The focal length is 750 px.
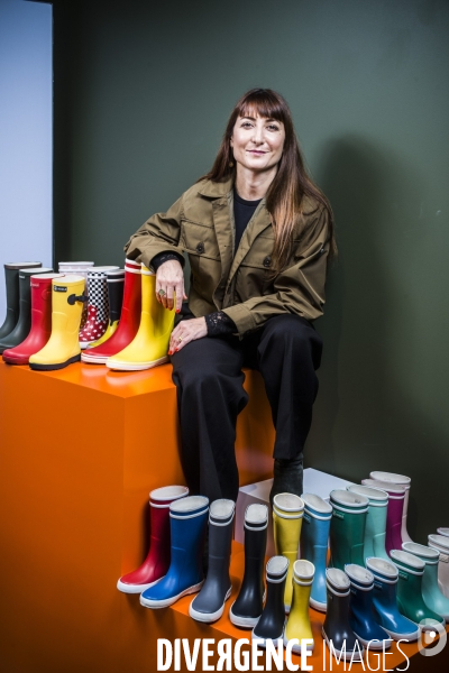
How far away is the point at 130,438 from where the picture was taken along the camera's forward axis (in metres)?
2.09

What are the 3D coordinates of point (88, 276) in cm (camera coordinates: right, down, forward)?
(-48, -21, 261)

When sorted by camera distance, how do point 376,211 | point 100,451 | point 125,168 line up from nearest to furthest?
point 100,451
point 376,211
point 125,168

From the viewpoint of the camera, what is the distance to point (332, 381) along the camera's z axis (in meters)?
2.73

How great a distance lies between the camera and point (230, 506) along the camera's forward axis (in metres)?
2.03

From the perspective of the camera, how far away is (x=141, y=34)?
3.31 m

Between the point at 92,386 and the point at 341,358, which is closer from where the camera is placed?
the point at 92,386

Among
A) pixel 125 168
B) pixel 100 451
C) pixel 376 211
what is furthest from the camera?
pixel 125 168

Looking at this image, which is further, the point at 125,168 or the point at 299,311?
the point at 125,168

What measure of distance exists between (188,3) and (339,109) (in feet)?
3.09

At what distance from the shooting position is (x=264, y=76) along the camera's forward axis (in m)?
2.81

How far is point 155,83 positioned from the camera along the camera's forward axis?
328cm

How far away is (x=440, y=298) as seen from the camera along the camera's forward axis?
239 centimetres

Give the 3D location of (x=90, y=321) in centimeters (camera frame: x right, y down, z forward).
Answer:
(-47, -5, 261)

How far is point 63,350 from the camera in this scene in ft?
7.86

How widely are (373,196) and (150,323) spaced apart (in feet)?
2.85

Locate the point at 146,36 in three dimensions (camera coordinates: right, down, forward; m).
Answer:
(-0.34, -1.32, 3.29)

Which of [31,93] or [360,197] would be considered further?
[31,93]

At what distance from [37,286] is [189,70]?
125 cm

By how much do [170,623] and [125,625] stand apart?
198mm

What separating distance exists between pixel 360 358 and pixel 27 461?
3.88 ft

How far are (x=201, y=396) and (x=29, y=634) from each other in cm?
101

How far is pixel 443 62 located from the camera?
2.31 metres
